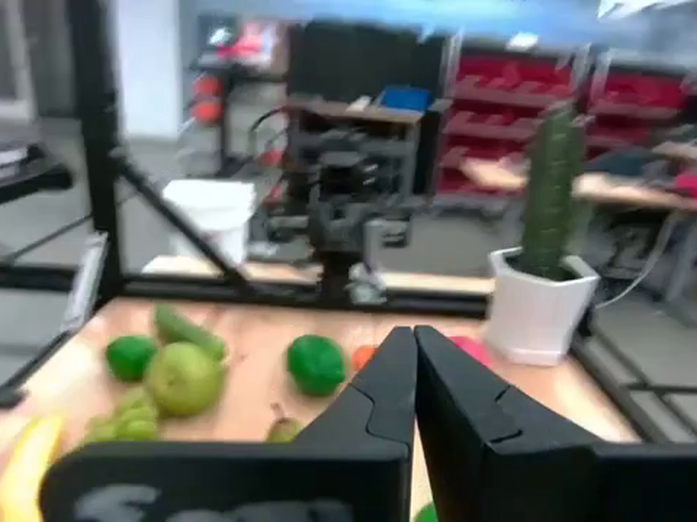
For someone facing the lens head-on, which arm, left or right, would have to reach across their body to touch the lime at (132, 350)? Answer in JSON.
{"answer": "left"}
Suppose you stand behind the camera facing the same way. Which shoulder, right or left, is the green apple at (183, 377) farther from? Answer in JSON.
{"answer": "right"}
